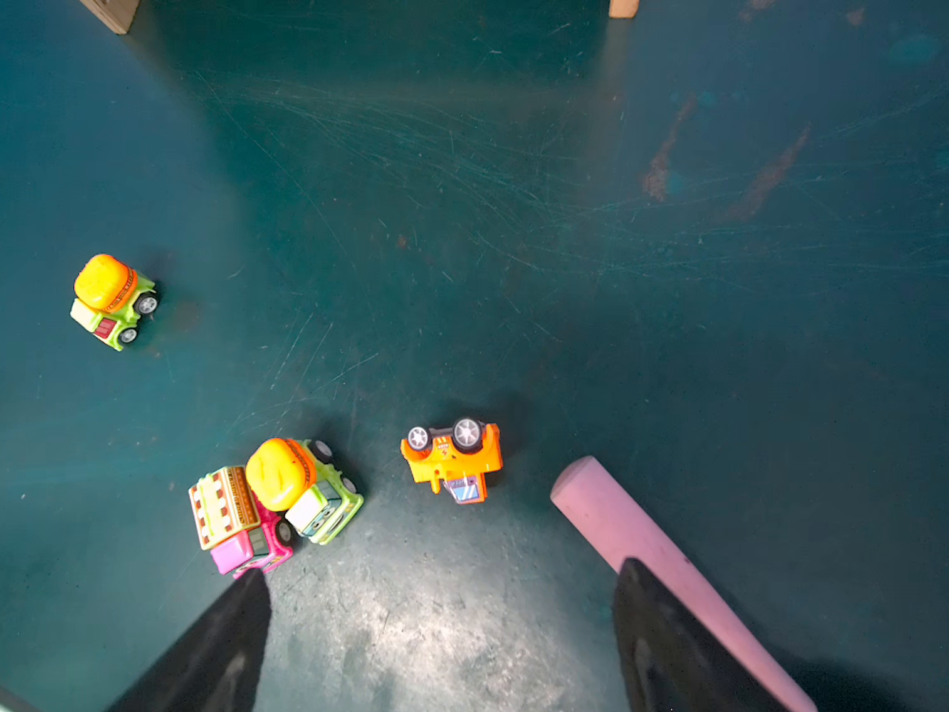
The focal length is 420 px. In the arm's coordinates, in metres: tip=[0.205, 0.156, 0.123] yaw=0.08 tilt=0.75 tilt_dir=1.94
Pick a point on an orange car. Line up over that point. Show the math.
Orange car: pixel (450, 456)
Spot straight below the gripper: (487, 519)
Error right in the picture ≈ -0.012 m
Error up in the picture ≈ 0.028 m
Picture right, in the arm's axes = (cos(yaw), sin(yaw)) = (cos(0.08), sin(0.08)) = (0.997, 0.080)
Picture up, in the arm's axes = (-sin(yaw), cos(yaw)) = (-0.080, 0.997)
Move = error right · picture right + error up · picture up = -0.012 · (0.997, 0.080) + 0.028 · (-0.080, 0.997) = (-0.014, 0.027) m
New position = tip + move = (0.205, 0.156) + (-0.014, 0.027) = (0.191, 0.183) m
Distance to move = √((-0.014)² + 0.027²) = 0.030 m
Lined up before moving (within 0.02 m)? 0.030 ≥ 0.02, so no
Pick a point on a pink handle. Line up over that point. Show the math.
Pink handle: pixel (609, 519)
Spot straight below the gripper: (487, 519)
Error right in the picture ≈ 0.052 m
Error up in the picture ≈ 0.005 m
Picture right, in the arm's axes = (cos(yaw), sin(yaw)) = (cos(0.08), sin(0.08)) = (0.997, 0.080)
Picture up, in the arm's axes = (-sin(yaw), cos(yaw)) = (-0.080, 0.997)
Move = error right · picture right + error up · picture up = 0.052 · (0.997, 0.080) + 0.005 · (-0.080, 0.997) = (0.051, 0.009) m
New position = tip + move = (0.205, 0.156) + (0.051, 0.009) = (0.256, 0.165) m
Distance to move = √(0.051² + 0.009²) = 0.052 m
Lined up before moving (within 0.02 m)? 0.052 ≥ 0.02, so no
